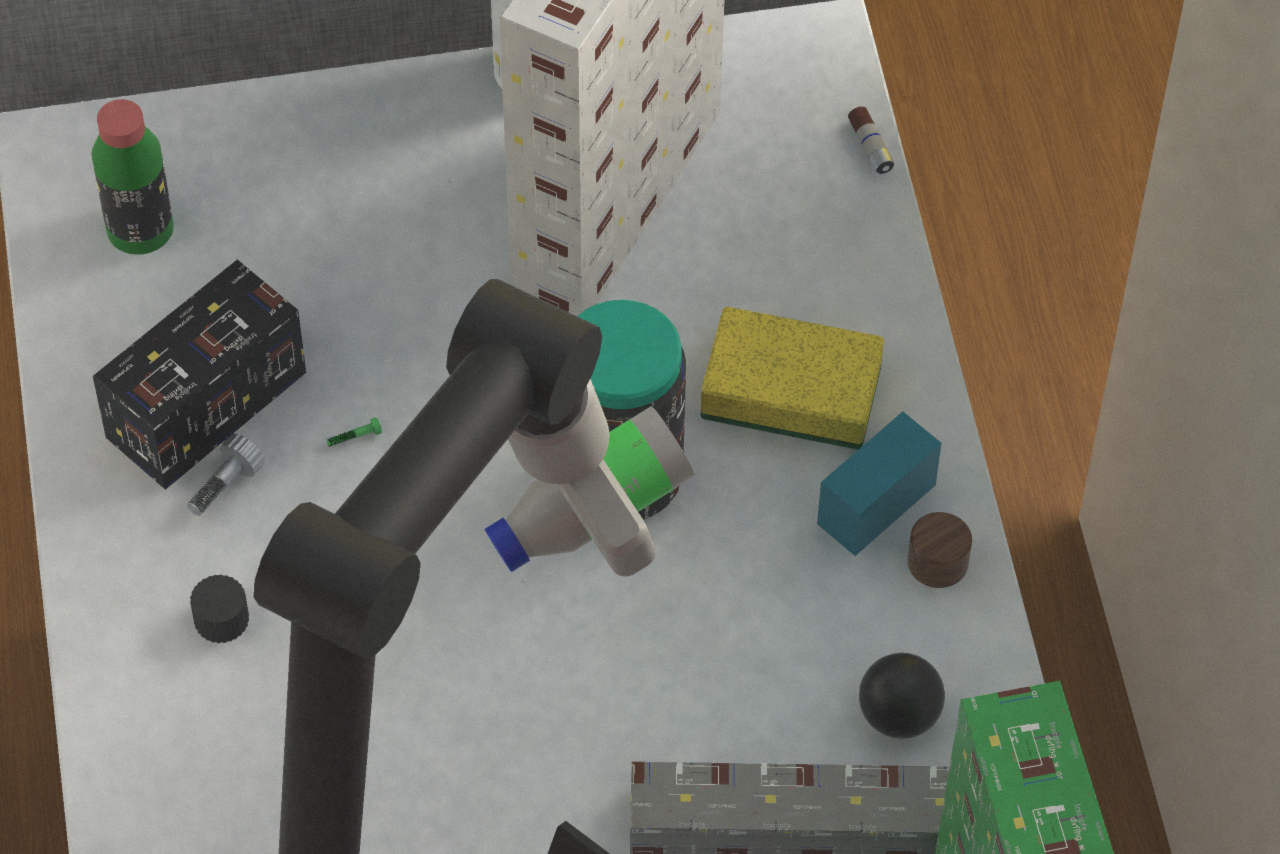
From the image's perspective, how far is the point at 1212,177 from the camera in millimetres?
2721

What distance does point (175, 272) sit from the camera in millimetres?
2510

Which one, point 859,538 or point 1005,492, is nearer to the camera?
point 859,538

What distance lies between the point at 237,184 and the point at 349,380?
7.07 inches

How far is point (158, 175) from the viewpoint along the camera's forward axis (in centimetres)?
246.3

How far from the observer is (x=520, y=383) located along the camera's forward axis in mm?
1932

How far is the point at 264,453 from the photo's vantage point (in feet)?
7.983

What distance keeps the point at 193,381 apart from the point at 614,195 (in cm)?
29.9

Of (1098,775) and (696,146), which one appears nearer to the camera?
(696,146)

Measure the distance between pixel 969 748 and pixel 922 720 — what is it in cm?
21.2

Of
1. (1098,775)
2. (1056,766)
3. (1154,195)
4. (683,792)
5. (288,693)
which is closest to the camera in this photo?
(288,693)

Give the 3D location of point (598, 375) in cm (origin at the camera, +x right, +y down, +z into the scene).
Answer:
(-2.5, -3.2, 228.8)

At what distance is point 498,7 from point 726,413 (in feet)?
1.055

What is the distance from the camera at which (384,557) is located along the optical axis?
1.828 meters

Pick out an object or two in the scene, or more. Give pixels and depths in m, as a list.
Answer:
- sponge [791,377]: 2.427 m
- battery [871,140]: 2.555 m

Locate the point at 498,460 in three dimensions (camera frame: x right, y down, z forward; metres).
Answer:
(-0.092, 0.022, 2.431)

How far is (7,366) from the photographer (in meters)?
3.428

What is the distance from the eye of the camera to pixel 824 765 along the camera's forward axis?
7.447 ft
